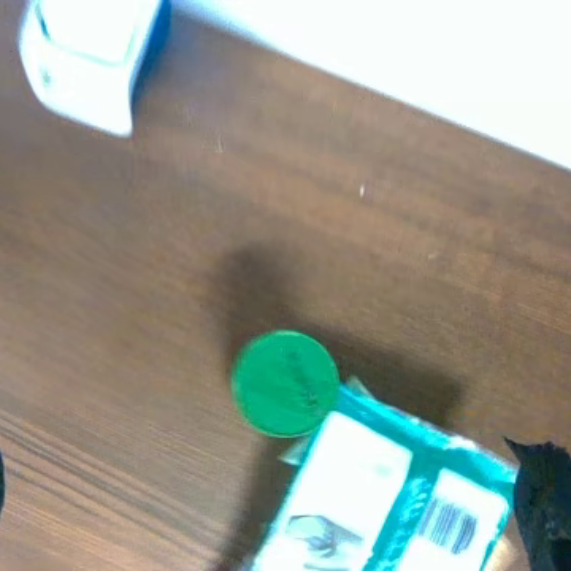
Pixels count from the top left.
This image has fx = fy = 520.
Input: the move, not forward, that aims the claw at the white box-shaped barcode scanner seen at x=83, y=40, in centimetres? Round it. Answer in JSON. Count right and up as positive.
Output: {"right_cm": -13, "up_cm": 8}
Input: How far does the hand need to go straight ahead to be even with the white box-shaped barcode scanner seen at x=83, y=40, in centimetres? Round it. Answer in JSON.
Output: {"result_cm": 36}
